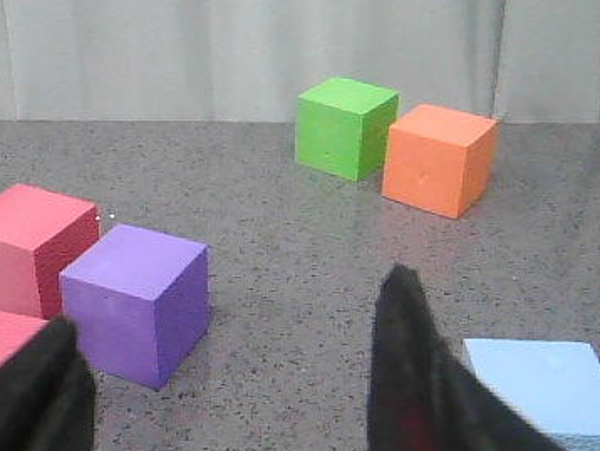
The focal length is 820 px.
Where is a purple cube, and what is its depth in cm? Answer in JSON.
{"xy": [134, 290], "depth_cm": 43.1}
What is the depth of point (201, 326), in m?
0.488
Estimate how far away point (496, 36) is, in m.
0.738
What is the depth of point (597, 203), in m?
0.635
